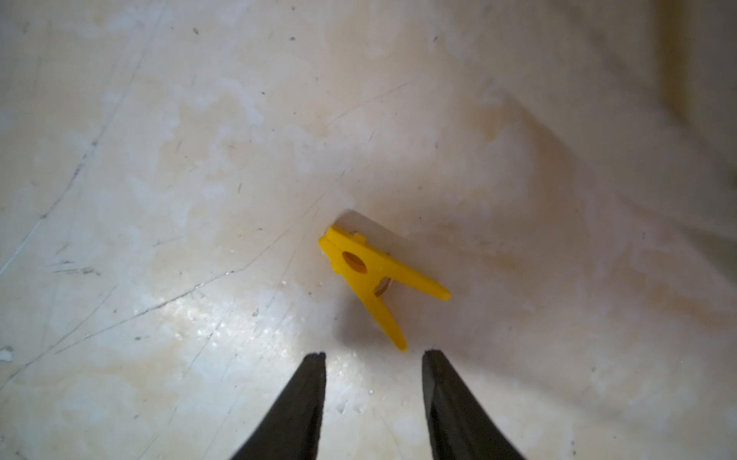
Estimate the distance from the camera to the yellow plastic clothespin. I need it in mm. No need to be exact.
104
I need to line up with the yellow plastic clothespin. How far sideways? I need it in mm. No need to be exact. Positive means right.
-7
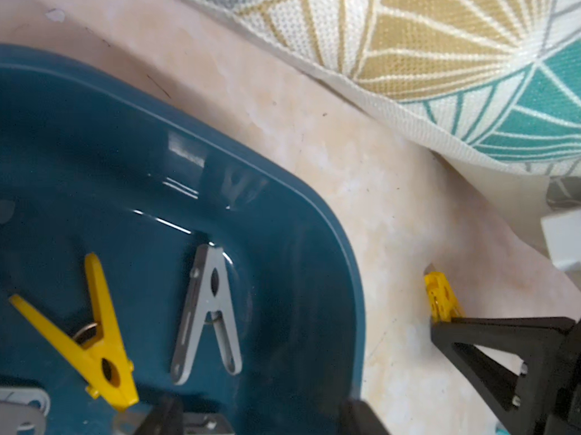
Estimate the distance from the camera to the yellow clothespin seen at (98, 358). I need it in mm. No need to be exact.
135
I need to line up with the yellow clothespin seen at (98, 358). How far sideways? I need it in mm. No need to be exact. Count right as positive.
-58
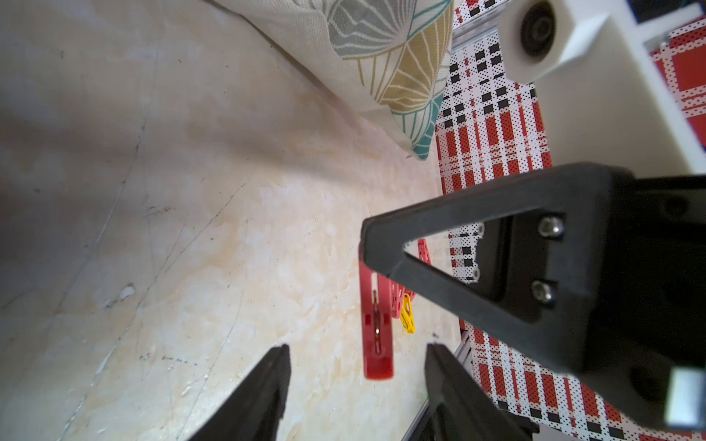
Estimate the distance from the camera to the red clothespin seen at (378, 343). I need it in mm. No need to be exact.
111
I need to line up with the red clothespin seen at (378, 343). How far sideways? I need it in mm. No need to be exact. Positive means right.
10
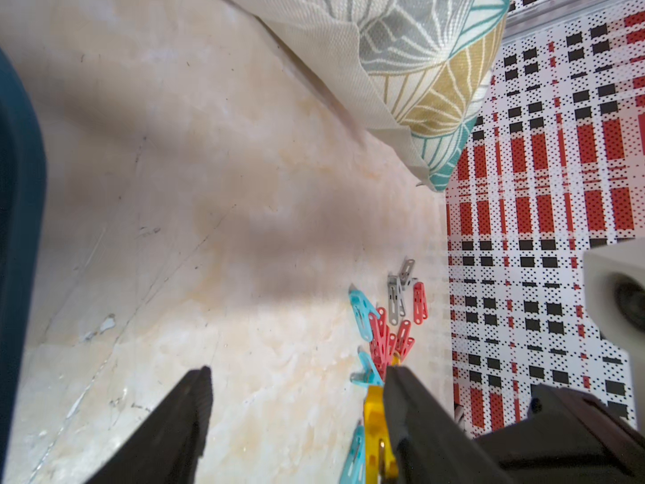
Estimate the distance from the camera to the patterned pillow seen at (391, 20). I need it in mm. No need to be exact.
152
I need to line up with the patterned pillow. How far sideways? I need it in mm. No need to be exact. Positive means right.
48
